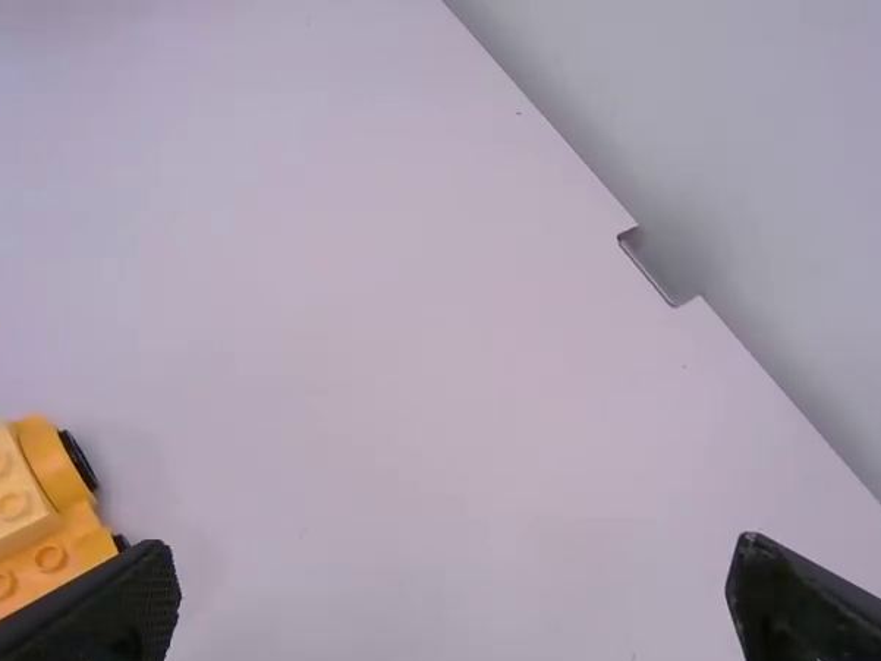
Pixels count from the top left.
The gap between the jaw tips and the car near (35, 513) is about 17.0 cm.
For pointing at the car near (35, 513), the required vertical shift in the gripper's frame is down.
